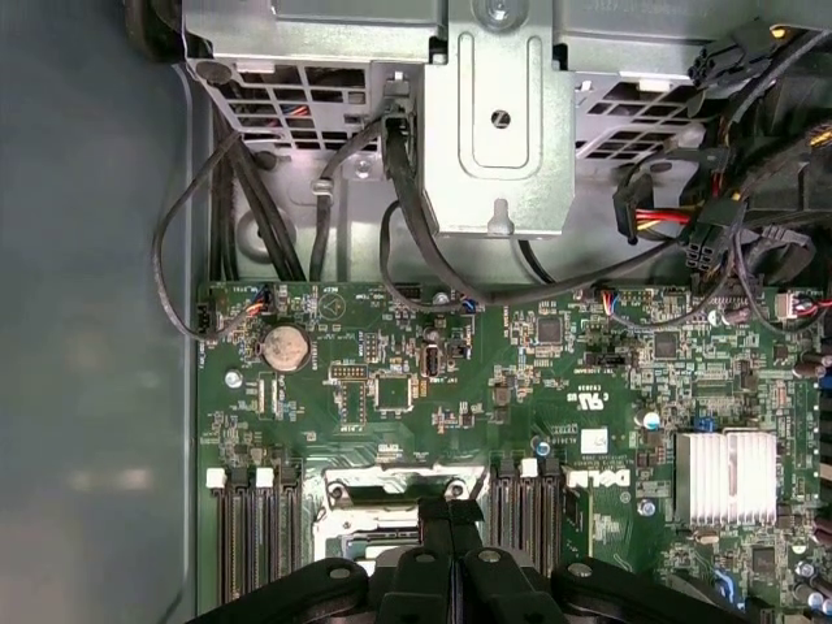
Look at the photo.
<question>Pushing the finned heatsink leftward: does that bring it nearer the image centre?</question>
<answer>yes</answer>
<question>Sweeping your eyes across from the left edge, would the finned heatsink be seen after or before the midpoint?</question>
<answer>after</answer>
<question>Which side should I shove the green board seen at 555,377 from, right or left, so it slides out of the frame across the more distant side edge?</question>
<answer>right</answer>
